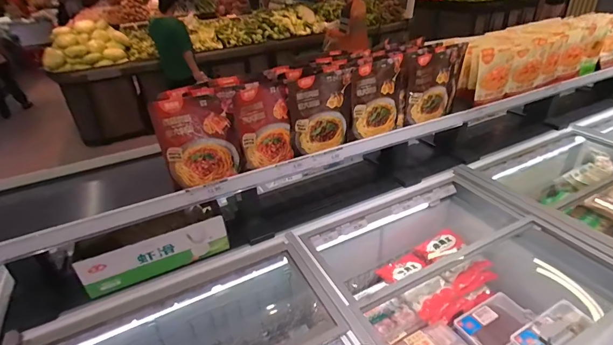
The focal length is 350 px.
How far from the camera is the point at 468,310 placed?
3.717 ft

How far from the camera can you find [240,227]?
1.064 m

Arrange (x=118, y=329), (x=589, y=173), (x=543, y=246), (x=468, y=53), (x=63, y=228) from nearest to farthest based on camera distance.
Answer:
(x=63, y=228)
(x=118, y=329)
(x=543, y=246)
(x=468, y=53)
(x=589, y=173)

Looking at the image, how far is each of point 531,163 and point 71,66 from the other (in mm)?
2814

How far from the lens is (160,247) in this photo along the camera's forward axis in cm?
88.5

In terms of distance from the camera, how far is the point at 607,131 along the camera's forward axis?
164.3 centimetres

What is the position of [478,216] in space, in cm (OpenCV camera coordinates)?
(68.9, 17.8, 138.5)

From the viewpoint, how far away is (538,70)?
50.39 inches

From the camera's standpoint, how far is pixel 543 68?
50.78 inches

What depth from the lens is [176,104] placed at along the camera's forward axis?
29.52 inches

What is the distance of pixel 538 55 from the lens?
125.3 cm

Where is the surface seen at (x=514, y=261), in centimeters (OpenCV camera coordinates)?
(72.6, 31.0, 120.9)

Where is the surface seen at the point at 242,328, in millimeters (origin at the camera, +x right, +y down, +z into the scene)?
(-203, 493, 1094)

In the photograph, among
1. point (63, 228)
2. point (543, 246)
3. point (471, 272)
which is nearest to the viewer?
point (63, 228)

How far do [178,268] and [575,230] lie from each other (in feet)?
3.884

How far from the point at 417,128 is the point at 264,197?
0.551 meters

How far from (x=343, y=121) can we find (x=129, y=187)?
70.4cm

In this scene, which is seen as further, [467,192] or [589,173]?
[589,173]

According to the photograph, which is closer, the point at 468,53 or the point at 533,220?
the point at 533,220

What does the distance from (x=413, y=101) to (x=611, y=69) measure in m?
1.200

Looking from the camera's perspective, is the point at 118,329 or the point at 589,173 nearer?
the point at 118,329

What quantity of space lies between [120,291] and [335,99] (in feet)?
2.434

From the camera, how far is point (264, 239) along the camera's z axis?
1029mm
